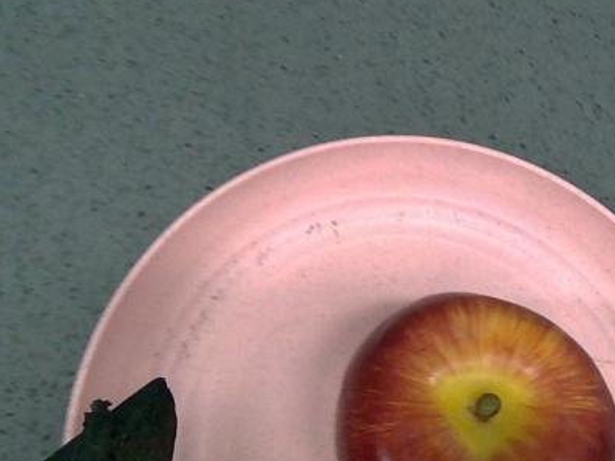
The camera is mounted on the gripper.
To push the apple @ (477, 419) aside, should the gripper travel along the left or right part of the frame?

right

With the camera held level facing north, which way from centre lies the apple @ (477, 419), west or east?

east

